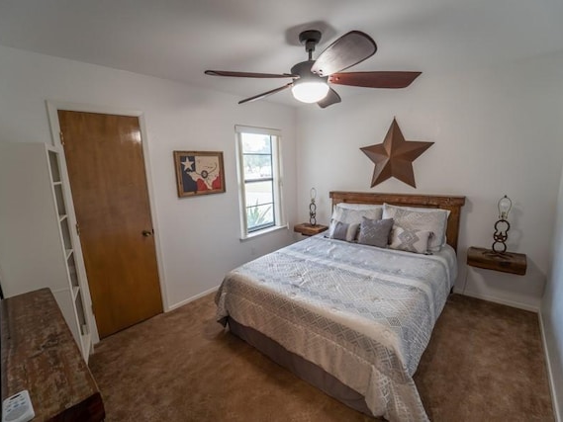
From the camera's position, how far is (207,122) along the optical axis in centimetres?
306

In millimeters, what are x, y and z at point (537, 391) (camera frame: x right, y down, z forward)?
(1718, 1214, 1778)

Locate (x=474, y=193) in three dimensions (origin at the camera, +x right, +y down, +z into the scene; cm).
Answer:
(210, -19, 288)

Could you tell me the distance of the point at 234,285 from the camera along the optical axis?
7.43ft

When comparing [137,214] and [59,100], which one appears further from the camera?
[137,214]

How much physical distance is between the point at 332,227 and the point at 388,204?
0.76m

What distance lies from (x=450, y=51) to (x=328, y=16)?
4.32ft

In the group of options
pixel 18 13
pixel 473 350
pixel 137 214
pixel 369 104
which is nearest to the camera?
pixel 18 13

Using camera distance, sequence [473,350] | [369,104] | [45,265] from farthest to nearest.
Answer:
[369,104] > [473,350] > [45,265]

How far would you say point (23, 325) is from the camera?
1.21 metres

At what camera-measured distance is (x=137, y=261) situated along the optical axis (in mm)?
2650

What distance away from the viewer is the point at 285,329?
1901 millimetres

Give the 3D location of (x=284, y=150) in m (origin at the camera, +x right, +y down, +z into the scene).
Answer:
(0.05, -0.95, 4.12)

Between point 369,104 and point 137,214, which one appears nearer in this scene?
point 137,214

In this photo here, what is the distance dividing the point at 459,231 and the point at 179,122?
11.0 ft

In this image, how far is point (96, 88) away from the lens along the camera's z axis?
225 centimetres

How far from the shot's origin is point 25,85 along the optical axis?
1936 millimetres

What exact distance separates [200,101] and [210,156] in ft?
2.03

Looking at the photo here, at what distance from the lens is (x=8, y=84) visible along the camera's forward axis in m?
1.87

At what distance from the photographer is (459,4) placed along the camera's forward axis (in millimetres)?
1556

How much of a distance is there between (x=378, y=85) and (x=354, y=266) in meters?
1.55

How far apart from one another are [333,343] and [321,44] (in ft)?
7.06
